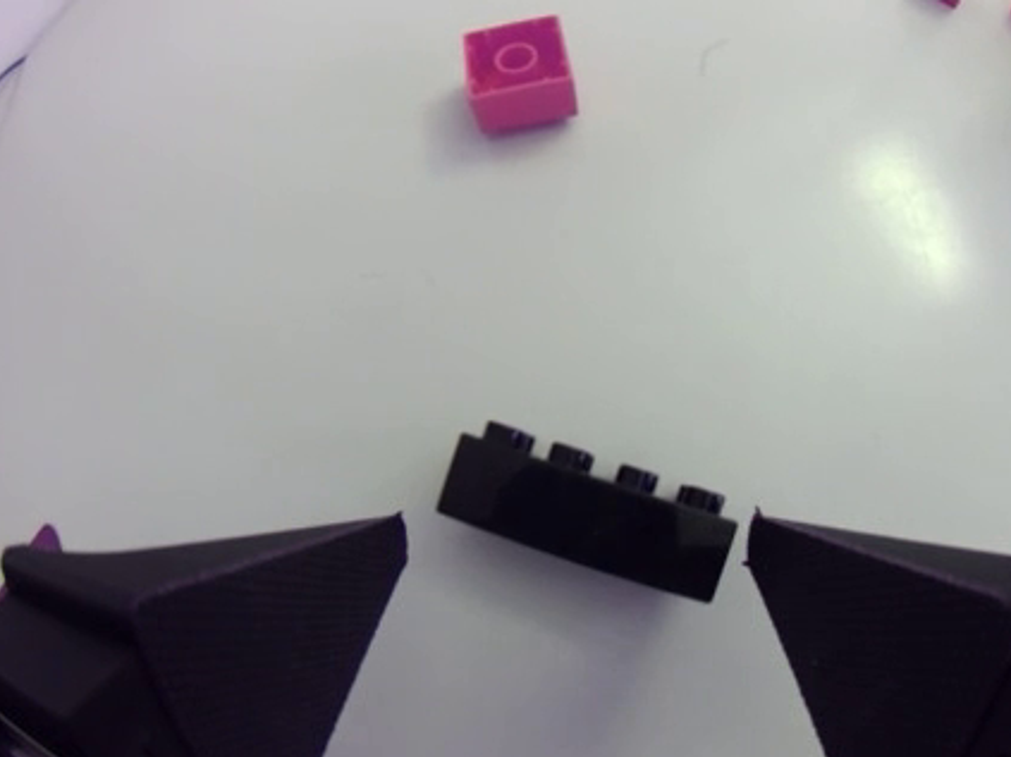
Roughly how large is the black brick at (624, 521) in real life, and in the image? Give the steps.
True size ≈ 6.3 cm
Opposite edges: (449, 464), (728, 556)
Apparent size = √((728 - 449)² + (556 - 464)²) = 294 px
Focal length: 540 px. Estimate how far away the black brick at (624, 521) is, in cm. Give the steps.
Depth = focal length · true size / apparent size = 540 · 6.3 / 294 = 11.6 cm
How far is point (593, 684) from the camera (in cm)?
13.3
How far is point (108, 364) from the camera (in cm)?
16.7
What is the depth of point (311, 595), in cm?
7.2
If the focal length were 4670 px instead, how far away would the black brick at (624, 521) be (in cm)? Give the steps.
Depth = focal length · true size / apparent size = 4670 · 6.3 / 294 = 100.1 cm
